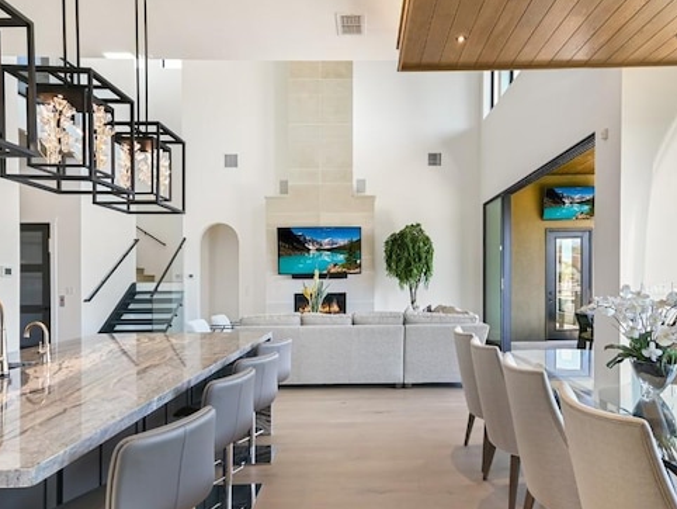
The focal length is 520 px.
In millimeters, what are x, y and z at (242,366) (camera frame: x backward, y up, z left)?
(-2844, -622, 535)

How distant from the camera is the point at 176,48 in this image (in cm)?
470

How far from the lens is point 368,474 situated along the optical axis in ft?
10.7

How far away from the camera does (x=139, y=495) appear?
4.26 ft

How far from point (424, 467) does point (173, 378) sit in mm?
1989

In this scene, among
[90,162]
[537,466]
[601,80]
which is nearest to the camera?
[537,466]

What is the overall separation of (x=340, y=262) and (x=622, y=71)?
231 inches

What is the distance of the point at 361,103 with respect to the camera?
33.9ft

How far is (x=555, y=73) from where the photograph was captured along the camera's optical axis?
19.7 ft

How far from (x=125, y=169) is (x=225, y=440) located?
7.32ft

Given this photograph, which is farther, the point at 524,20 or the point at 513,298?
the point at 513,298

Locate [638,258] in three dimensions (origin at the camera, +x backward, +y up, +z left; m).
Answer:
(-4.37, -0.04, -2.47)

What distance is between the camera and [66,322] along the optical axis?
25.0 feet

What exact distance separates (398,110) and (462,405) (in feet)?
22.3

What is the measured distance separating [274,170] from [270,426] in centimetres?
683

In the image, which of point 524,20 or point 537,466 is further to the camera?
point 524,20

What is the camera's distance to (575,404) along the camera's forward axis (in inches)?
54.2

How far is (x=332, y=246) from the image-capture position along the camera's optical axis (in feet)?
31.5

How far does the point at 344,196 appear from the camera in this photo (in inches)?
386

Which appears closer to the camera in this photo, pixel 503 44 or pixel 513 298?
pixel 503 44

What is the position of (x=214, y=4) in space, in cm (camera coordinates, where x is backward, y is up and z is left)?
(-393, 183, 92)

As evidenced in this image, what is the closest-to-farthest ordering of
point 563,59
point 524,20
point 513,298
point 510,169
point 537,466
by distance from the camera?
point 537,466, point 524,20, point 563,59, point 510,169, point 513,298

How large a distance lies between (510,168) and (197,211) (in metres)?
5.71
